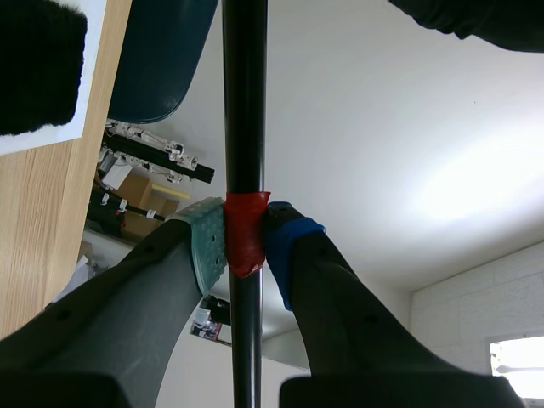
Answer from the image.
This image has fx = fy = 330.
The surface at [408, 119] lies at roughly 1.42 meters from the camera.
Of the two, the surface at [217, 354] and the surface at [413, 193], the farther is the surface at [217, 354].
The depth of the surface at [354, 133] is 1.55 meters.
